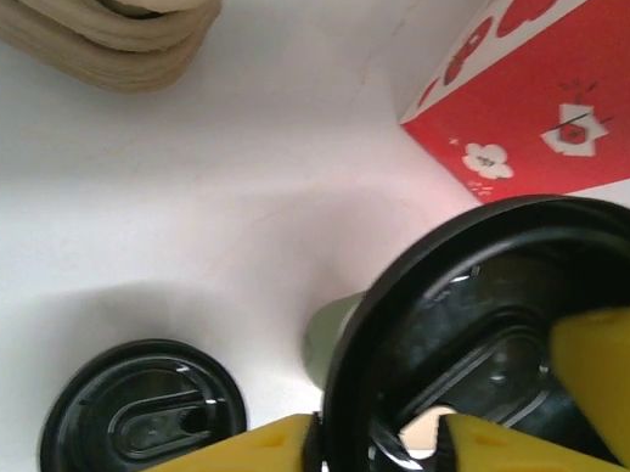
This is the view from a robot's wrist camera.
What side-to-side motion aligns the claw with the black lid located at (505, 358)? A rough figure will do. Reply in plain English.
From here, 3 centimeters to the right.
